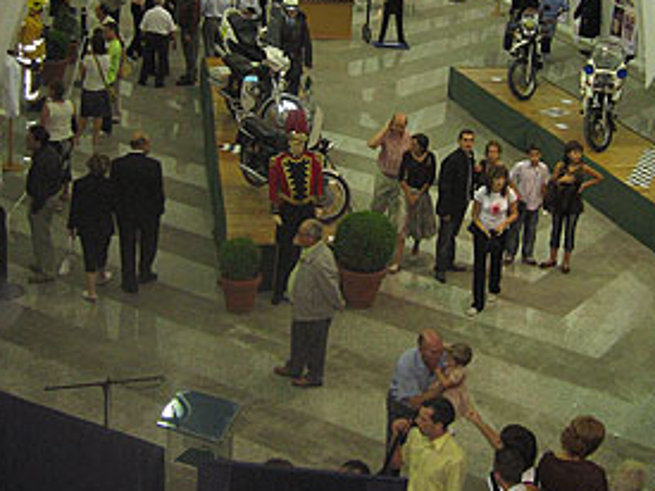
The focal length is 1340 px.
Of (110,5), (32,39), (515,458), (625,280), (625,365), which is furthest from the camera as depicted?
(110,5)

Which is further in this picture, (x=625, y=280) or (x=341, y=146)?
(x=341, y=146)

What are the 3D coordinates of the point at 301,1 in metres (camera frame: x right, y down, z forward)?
(-0.44, -4.01, 21.84)

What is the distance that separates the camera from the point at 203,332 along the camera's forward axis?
10.2m

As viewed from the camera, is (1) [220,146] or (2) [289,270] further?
(1) [220,146]

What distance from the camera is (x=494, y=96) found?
55.1 feet

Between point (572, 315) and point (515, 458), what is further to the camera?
point (572, 315)

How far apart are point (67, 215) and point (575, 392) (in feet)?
14.5

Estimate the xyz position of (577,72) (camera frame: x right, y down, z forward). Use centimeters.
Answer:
(344, -237, 1816)

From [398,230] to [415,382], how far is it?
4.65 m

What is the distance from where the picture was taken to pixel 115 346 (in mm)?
9846

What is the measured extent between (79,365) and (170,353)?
0.66 m

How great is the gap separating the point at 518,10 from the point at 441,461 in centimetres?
1448

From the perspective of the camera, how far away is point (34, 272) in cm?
1102

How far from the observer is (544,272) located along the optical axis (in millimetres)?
12015

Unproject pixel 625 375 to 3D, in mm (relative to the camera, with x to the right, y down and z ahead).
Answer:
(2206, 964, 9916)

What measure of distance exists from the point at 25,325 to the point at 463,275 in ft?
12.6

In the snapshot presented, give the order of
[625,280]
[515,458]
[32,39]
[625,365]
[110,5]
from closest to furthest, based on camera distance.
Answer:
[515,458] → [625,365] → [625,280] → [32,39] → [110,5]

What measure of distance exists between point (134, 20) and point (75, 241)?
27.7 feet

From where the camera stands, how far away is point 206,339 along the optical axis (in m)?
10.1

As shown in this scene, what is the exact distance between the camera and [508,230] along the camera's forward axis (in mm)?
11402

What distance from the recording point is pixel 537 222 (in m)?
12.6

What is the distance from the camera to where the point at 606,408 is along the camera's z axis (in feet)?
30.7
